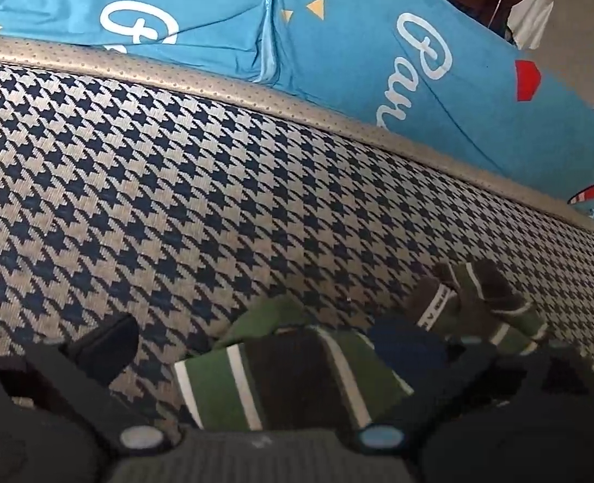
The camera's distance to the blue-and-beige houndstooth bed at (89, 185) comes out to 25 centimetres.
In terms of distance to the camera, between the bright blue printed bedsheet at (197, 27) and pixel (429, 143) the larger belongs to pixel (429, 143).
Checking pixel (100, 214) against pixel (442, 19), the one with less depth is pixel (100, 214).
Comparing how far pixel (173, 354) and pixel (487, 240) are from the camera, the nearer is pixel (173, 354).
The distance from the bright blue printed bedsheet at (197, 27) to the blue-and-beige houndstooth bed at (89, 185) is 20 centimetres.
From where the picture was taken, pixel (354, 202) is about 35 centimetres away.
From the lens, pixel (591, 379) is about 7 centimetres away.
